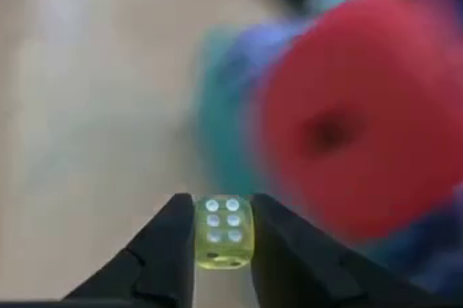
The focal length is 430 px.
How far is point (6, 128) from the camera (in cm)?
27.1
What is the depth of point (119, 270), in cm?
6.7
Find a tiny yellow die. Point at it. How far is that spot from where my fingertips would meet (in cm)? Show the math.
Where the fingertips would meet: pixel (219, 214), depth ≈ 10.9 cm
Tiny yellow die: pixel (223, 231), depth ≈ 10.3 cm
Ahead = object depth - fingertip depth = 10.3 - 10.9 = -0.6 cm
Right of the fingertips ≈ 0.0 cm
Down from the fingertips ≈ 0.3 cm
Distance = √(ahead² + right² + down²) = √((-0.6)² + 0.0² + 0.3²) = 0.7 cm
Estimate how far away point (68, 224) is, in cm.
22.7
